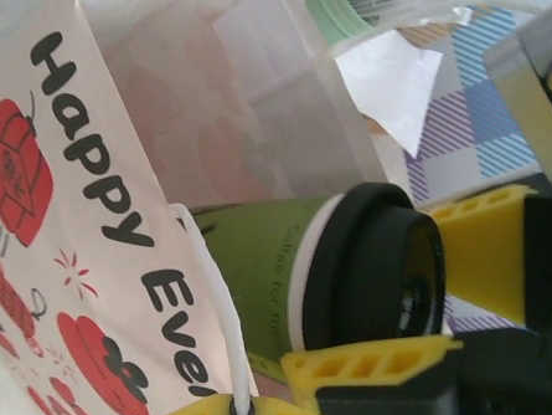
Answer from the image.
- Say whether the spot at pixel (x=366, y=298) is located less than 260 mm from the camera that shot this. True or false?
- true
- If you measured from the camera, how much farther would the spot at pixel (x=364, y=108) be than the spot at pixel (x=345, y=101)? Report lengths in mm. Tell me briefly.
- Just about 400 mm.
- What depth would a depth sensor at the camera report for the spot at pixel (x=17, y=11)? Report lengths in mm. Tell me briefly.
- It's about 383 mm away.
